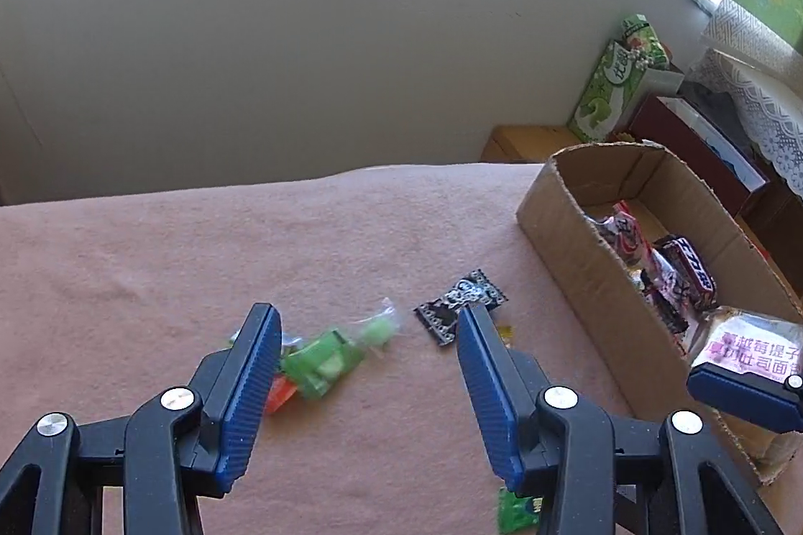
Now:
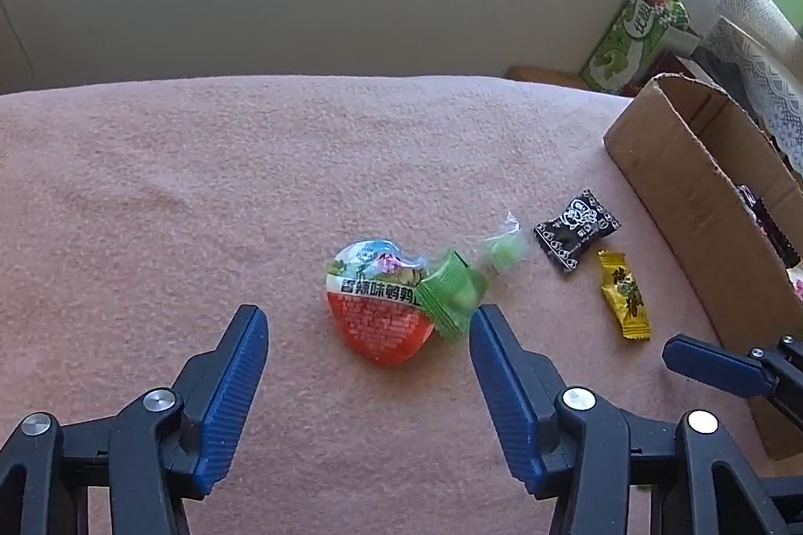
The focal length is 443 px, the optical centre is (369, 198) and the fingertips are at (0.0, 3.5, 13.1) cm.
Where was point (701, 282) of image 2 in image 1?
[605, 345]
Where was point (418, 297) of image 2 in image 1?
[285, 367]
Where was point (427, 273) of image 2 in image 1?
[297, 349]
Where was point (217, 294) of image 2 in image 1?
[155, 359]
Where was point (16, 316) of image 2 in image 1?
[25, 368]
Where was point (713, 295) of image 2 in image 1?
[615, 357]
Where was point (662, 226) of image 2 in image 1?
[568, 293]
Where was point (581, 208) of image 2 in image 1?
[465, 287]
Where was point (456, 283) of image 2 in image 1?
[322, 357]
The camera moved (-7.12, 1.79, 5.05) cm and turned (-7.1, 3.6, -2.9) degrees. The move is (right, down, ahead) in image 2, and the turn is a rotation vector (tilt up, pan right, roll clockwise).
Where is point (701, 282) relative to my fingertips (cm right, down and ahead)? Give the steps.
Same point in image 1: (605, 345)
Lens distortion: too large to triangulate
Estimated depth ≈ 20.5 cm
Right of the camera ≈ 19.8 cm
Down from the camera ≈ 5.0 cm
From the fingertips = (right, down, depth) - fingertips = (19.8, 5.0, 20.5) - (0.0, 3.5, 13.1) = (19.8, 1.5, 7.4) cm
Between the fingers? no
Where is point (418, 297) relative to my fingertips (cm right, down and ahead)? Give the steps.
Same point in image 1: (285, 367)
Lens distortion: small
With the camera's turn undone = (285, 367) rotated by (7.1, -3.6, 2.9) degrees = (253, 304)
Disparity in x = 253 - 418 = -165 px
Pixels from centre = 253 - 369 = -116 px
Depth = (focal length · move right - pixels from centre · move ahead) / disparity = (443 · (-7.12) - (-116) · 5.05) / (-165) = (-3154.16 - (-585.8)) / (-165) = -2568.36 / (-165) = 15.6 cm
Right of the camera = (x - centre x) · depth / focal length = (418 - 369) · 15.6 / 443 = 1.7 cm
Down from the camera = (y - centre y) · depth / focal length = (297 - 198) · 15.6 / 443 = 3.5 cm
From the fingertips = (right, down, depth) - fingertips = (1.7, 3.5, 15.6) - (0.0, 3.5, 13.1) = (1.7, 0.0, 2.5) cm
Between the fingers? no
